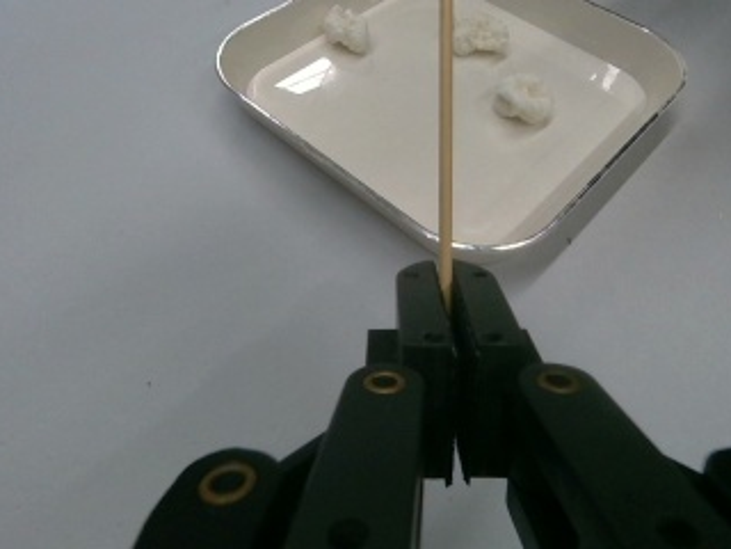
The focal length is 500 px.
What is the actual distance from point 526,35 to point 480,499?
0.207 meters

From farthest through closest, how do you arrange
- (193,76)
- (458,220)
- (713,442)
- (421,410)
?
(193,76) > (458,220) > (713,442) > (421,410)

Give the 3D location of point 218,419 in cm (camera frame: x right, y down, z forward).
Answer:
(-4.1, 4.1, 14.0)

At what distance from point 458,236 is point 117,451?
121mm

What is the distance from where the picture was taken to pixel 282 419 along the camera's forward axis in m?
0.140

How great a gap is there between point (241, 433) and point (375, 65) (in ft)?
0.536

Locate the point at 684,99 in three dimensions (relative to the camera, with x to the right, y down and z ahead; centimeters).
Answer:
(14.1, -7.8, 21.2)

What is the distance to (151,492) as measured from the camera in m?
0.130

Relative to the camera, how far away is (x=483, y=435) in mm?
76

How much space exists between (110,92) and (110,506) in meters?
0.166

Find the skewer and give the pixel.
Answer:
(444,124)

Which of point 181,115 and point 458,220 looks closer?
point 458,220

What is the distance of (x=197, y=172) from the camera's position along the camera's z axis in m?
0.189

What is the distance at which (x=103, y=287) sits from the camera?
163 millimetres

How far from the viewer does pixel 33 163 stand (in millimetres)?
192

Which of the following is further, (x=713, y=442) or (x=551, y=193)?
(x=551, y=193)

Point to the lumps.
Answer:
[524, 97]

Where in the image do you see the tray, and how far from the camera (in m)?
(384, 207), 0.159 m

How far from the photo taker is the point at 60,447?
0.137 metres

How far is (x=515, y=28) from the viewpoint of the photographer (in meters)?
0.235
